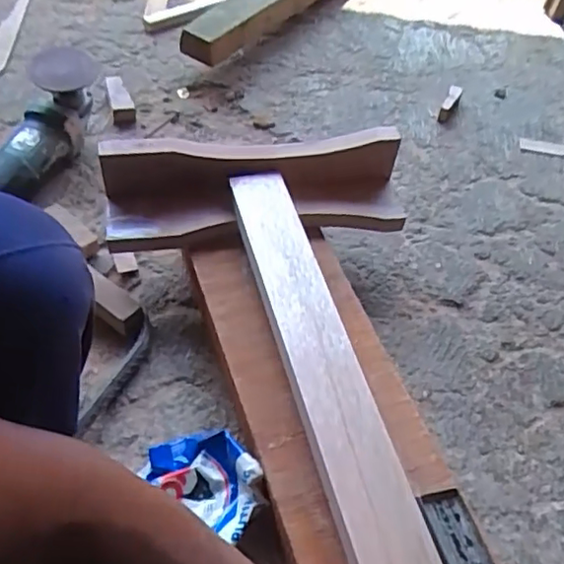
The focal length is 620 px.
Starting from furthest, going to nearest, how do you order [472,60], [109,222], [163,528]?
[472,60] → [109,222] → [163,528]

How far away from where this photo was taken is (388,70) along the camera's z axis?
102.1cm

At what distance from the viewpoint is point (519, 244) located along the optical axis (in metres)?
0.797

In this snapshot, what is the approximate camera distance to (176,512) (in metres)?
0.294

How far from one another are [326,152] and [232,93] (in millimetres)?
335

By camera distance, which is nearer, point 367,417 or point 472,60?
point 367,417

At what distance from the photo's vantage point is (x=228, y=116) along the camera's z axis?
93.0cm

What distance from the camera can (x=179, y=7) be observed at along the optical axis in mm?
1065

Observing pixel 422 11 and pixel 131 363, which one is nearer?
pixel 131 363

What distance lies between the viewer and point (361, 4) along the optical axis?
113.1 cm

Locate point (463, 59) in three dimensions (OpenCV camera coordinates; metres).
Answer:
(0.308, -0.377, 1.045)

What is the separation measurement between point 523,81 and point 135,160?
700 mm

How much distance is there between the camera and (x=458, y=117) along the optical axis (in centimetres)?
93.7

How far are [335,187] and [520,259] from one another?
26.0cm

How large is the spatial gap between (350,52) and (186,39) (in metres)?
0.274

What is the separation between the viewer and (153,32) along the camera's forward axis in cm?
104.9

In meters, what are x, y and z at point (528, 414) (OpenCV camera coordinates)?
(0.254, 0.137, 0.650)

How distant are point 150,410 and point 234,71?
0.589 metres

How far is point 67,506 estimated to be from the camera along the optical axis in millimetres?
257

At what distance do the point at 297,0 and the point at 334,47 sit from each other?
0.423 ft

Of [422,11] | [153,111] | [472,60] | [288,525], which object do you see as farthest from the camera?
[422,11]

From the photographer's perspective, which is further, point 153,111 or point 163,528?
point 153,111

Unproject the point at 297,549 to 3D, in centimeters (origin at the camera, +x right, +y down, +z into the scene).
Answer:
(1.2, 21.2, 49.6)
